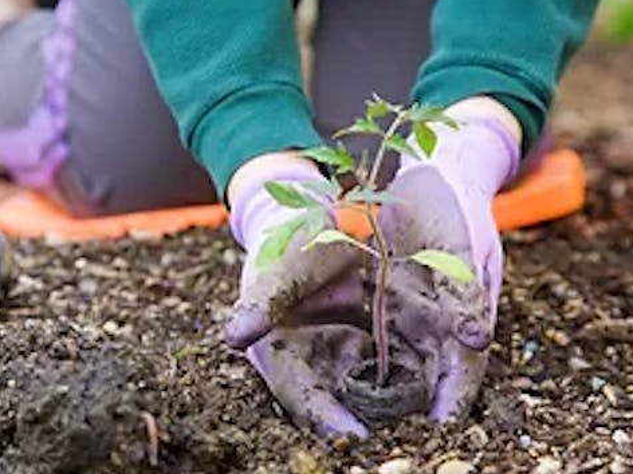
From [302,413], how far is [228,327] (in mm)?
77

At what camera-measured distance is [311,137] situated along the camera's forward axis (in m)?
1.18

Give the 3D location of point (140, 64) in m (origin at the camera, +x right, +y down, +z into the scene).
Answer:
(-0.20, -0.19, 1.70)

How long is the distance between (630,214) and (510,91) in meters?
0.68

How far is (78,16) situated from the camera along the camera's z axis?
5.64 ft

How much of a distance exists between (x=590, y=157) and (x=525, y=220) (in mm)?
505

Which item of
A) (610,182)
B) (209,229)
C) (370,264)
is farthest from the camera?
(610,182)

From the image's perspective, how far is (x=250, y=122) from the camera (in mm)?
1175

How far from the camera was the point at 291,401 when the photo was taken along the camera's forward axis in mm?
1036

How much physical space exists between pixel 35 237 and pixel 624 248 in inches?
25.3

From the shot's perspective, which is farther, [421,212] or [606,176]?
[606,176]

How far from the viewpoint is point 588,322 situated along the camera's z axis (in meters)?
1.32

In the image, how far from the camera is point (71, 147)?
68.8 inches

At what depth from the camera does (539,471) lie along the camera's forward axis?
99 centimetres

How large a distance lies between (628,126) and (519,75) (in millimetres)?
1244

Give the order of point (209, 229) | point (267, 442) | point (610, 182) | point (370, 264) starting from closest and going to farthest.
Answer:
point (267, 442) < point (370, 264) < point (209, 229) < point (610, 182)

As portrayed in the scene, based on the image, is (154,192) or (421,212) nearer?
(421,212)

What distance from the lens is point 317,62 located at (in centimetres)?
177

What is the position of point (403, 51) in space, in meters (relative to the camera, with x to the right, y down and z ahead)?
(0.10, -0.21, 1.69)

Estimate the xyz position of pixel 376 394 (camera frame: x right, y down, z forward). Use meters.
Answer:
(0.04, 0.11, 1.03)

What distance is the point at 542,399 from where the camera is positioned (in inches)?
44.3

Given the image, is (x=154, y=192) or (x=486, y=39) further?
(x=154, y=192)

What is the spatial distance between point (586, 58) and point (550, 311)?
1665 mm
